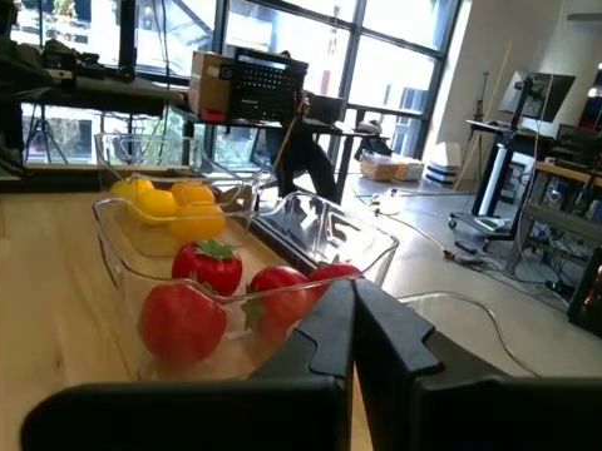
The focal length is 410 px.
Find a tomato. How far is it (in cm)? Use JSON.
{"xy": [207, 262], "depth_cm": 38.7}
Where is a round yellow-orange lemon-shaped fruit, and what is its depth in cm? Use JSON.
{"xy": [200, 224], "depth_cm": 53.7}
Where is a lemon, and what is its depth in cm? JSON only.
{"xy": [191, 193], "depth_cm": 59.3}
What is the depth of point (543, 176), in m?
3.201
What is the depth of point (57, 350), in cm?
32.9
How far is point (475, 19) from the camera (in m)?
5.255
